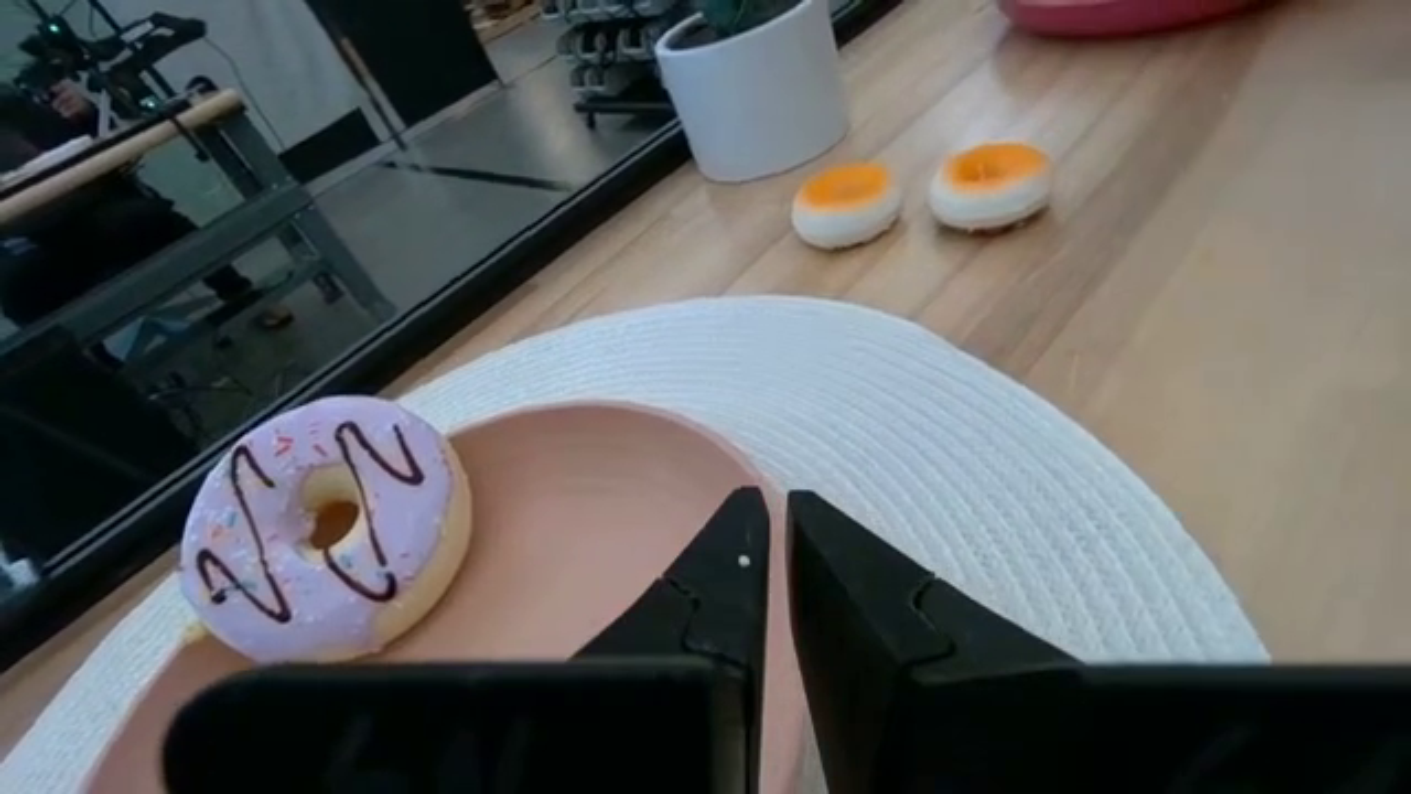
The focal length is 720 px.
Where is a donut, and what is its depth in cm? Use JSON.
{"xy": [325, 539], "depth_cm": 21.9}
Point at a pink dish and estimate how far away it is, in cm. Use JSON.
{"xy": [589, 514], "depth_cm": 23.1}
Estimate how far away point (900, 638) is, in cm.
6.3
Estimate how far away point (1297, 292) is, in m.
0.21
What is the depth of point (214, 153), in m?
2.03
